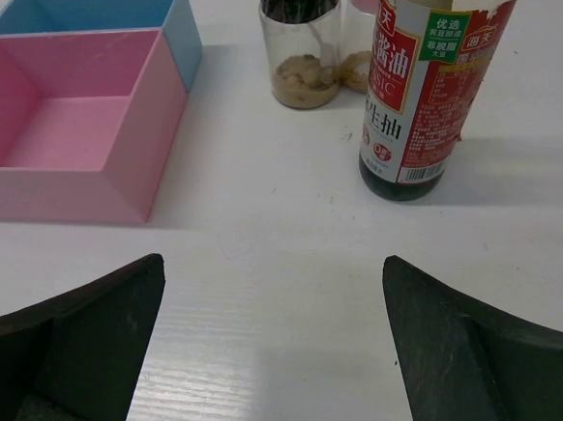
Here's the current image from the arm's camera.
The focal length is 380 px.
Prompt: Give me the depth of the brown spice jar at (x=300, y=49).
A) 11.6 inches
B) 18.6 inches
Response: A

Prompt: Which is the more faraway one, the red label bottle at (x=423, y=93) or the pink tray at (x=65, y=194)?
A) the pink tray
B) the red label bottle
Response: A

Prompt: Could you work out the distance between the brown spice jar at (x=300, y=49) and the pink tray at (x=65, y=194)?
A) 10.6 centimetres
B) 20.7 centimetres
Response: B

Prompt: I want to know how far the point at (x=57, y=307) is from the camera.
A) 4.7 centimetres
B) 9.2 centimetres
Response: B

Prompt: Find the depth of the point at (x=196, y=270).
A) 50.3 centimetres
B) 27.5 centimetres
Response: B

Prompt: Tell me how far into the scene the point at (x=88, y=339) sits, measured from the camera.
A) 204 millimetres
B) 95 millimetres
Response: B

